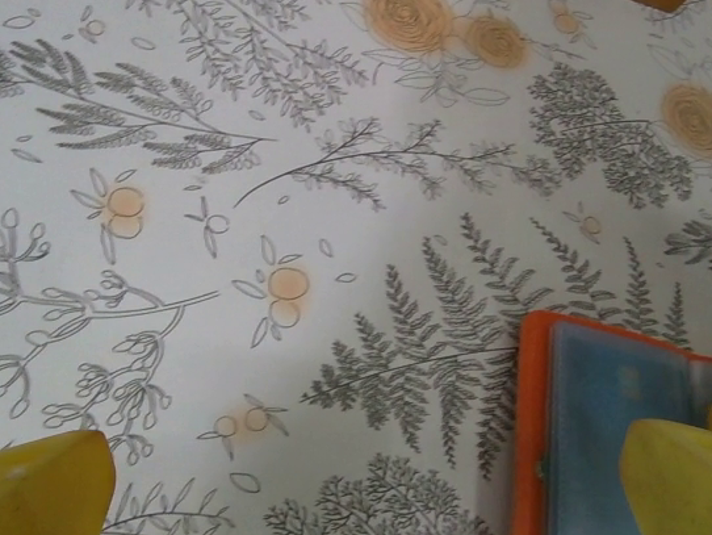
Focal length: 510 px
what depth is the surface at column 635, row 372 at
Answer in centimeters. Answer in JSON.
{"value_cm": 17.1}

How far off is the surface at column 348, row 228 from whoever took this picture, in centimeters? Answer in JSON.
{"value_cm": 18.0}

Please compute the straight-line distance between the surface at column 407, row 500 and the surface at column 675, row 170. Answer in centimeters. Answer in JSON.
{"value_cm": 18.6}

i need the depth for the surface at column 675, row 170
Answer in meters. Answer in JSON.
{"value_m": 0.228}

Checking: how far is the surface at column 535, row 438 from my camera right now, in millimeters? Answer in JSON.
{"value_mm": 160}

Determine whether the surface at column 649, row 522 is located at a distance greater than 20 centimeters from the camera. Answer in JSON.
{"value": false}

